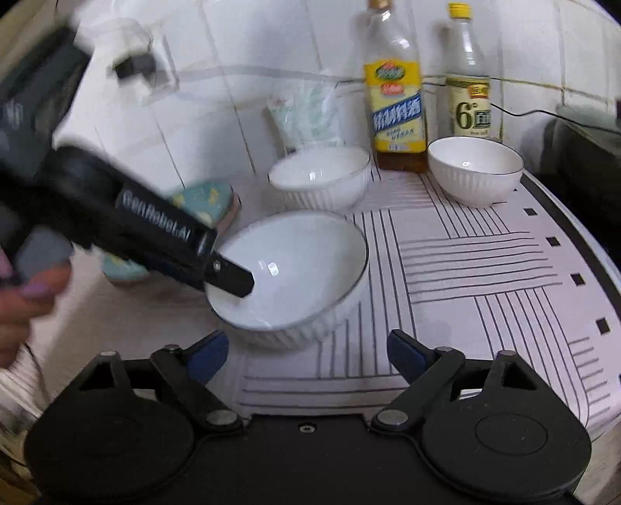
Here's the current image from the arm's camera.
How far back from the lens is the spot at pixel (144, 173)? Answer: Approximately 0.506 metres.
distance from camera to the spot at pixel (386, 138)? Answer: That's 0.364 metres.
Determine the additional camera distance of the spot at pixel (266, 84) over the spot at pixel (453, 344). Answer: 0.197 metres behind.
